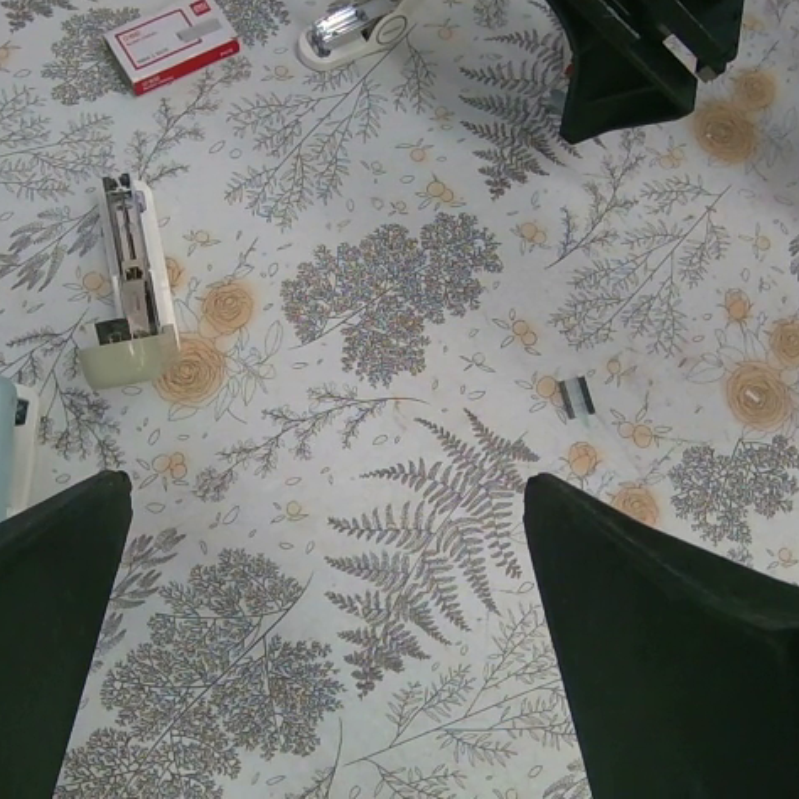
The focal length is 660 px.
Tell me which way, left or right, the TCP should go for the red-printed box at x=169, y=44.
Left.
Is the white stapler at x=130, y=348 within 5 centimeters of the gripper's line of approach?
No.
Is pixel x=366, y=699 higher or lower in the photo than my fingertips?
Lower.
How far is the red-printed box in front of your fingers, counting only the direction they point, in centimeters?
Approximately 31.7 centimeters.
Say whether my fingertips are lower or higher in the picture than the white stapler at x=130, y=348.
Lower.
